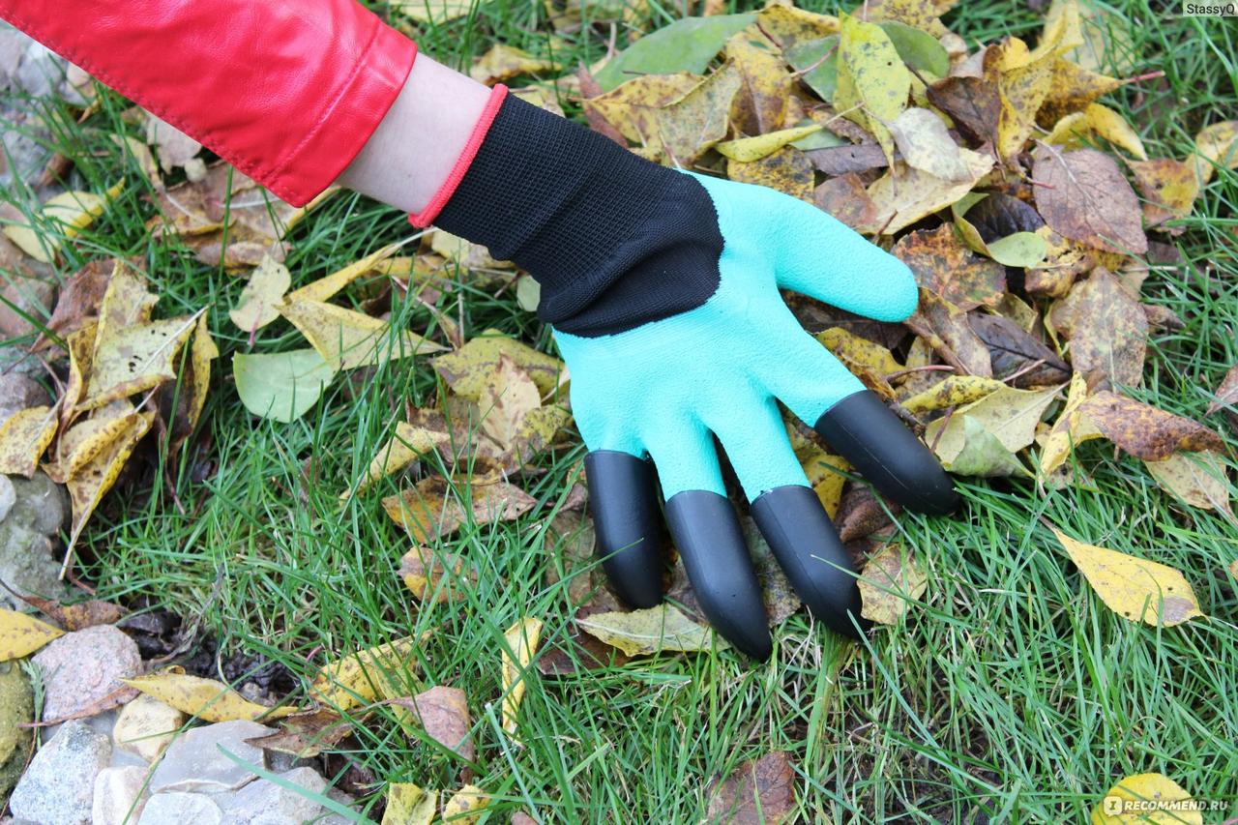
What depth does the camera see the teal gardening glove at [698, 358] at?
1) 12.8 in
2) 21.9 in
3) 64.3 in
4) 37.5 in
2
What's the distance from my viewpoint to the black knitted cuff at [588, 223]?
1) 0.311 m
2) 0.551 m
2
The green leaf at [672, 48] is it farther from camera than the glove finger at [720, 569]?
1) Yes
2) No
1
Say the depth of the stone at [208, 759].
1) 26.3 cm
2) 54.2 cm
2
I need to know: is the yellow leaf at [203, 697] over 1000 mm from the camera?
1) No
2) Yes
1
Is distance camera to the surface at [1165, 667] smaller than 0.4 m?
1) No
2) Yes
1
